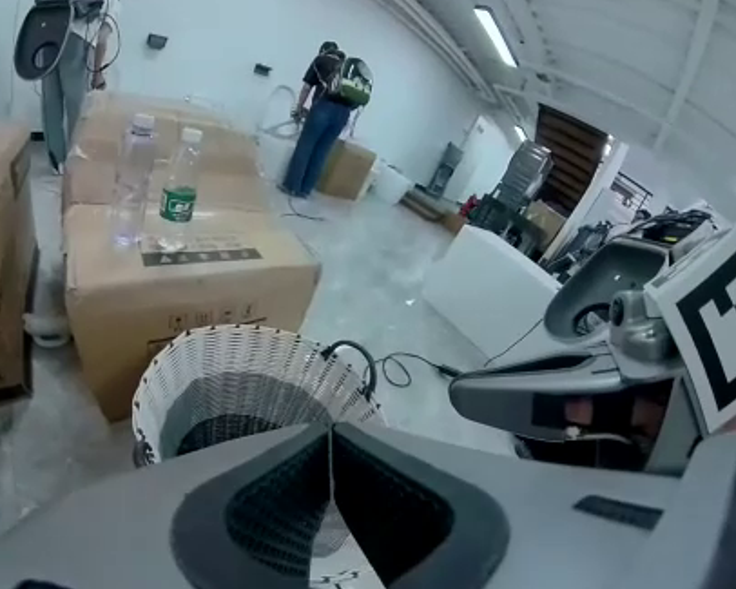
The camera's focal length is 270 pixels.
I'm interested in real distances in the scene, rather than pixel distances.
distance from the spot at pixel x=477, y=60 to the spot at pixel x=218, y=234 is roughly 444 centimeters
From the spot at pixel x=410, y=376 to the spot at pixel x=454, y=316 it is 75 centimeters.
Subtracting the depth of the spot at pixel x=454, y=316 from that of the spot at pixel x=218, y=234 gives -126 centimeters.
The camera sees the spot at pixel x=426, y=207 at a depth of 403 centimeters.
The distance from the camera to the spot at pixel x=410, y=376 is 121 centimeters.
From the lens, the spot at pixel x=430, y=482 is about 7 centimeters away.
